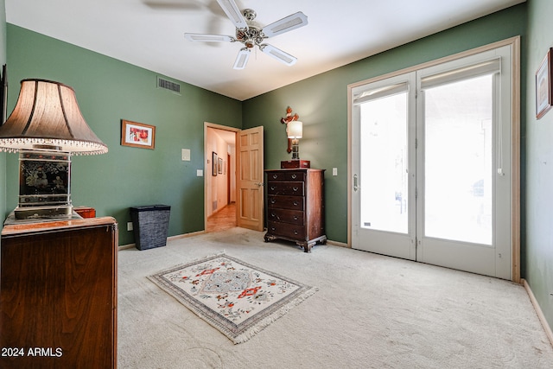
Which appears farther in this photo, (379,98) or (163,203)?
(163,203)

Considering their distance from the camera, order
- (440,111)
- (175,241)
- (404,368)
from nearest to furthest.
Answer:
1. (404,368)
2. (440,111)
3. (175,241)

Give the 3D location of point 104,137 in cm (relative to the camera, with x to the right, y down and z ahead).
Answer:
(-232, -63, 321)

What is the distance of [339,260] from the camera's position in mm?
2904

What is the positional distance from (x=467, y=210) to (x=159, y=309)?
10.1ft

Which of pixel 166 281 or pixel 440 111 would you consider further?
pixel 440 111

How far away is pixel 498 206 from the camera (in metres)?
2.33

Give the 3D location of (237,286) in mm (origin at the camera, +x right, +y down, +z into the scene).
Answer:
(-357, 926, 2156)

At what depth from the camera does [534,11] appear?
6.54ft

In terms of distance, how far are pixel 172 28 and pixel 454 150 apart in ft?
11.1

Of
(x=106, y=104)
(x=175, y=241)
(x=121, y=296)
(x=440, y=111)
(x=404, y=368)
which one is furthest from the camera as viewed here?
(x=175, y=241)

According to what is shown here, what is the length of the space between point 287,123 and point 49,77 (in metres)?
3.15

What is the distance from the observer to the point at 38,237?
0.83 m

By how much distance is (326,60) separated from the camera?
3365mm

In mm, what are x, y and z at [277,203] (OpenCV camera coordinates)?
(20, 292, 3648)

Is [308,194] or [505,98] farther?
[308,194]

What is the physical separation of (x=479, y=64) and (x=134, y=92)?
429 cm

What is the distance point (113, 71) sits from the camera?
129 inches

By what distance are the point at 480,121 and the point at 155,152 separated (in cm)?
420

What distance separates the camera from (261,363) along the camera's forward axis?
1.28 meters

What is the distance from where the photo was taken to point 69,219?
3.37 ft

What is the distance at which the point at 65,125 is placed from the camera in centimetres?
102

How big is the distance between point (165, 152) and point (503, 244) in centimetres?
443
